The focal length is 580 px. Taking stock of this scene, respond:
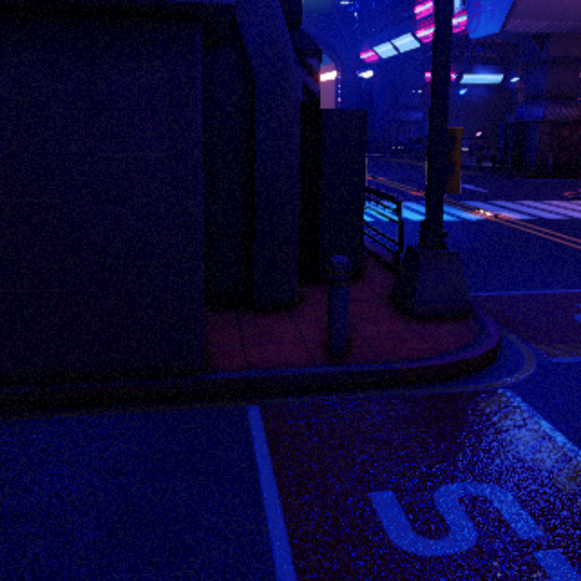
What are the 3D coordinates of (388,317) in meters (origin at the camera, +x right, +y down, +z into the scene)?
(1.27, 0.30, 7.65)

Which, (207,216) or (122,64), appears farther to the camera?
(207,216)

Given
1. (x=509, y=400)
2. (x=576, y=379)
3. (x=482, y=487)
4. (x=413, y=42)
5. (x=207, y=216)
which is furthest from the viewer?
(x=413, y=42)

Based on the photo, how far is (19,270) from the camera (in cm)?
539

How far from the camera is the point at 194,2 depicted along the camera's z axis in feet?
15.4

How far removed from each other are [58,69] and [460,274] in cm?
541

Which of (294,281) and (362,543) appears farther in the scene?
(294,281)

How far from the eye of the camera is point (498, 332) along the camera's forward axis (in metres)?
7.19

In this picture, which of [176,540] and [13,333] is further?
[13,333]

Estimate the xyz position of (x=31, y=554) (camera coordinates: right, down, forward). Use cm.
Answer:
(-160, 159, 391)

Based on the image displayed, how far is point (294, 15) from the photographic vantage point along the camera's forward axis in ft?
29.1

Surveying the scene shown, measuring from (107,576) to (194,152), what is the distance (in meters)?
3.36

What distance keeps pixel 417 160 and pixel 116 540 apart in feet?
137

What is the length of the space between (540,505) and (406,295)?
3.77 meters

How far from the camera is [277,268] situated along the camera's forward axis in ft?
25.4

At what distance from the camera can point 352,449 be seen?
5.07 m

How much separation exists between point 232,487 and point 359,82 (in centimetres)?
5655

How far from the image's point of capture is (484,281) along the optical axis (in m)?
10.1

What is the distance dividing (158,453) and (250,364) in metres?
1.48

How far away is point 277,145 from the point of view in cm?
725

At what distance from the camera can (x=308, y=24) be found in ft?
175

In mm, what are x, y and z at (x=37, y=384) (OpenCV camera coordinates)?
(-2384, 840, 5683)

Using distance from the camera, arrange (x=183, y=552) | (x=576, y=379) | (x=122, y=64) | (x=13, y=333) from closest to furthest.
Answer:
1. (x=183, y=552)
2. (x=122, y=64)
3. (x=13, y=333)
4. (x=576, y=379)
